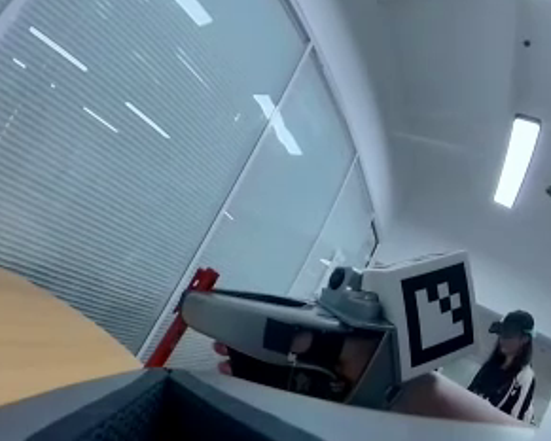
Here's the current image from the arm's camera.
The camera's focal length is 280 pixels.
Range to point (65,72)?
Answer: 25in
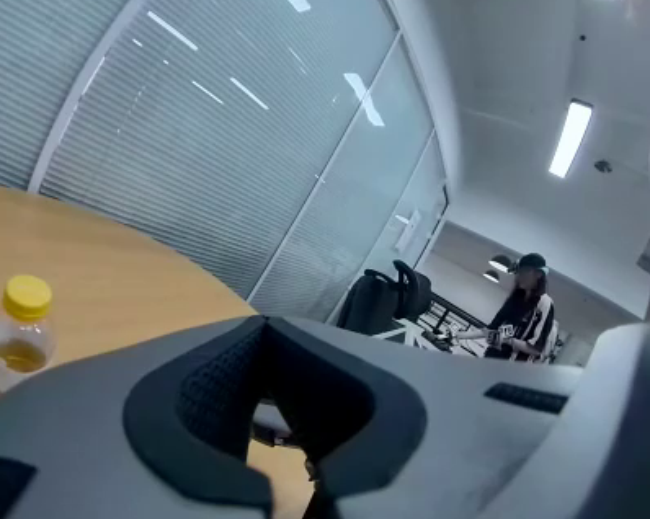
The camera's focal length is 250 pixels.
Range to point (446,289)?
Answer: 193in
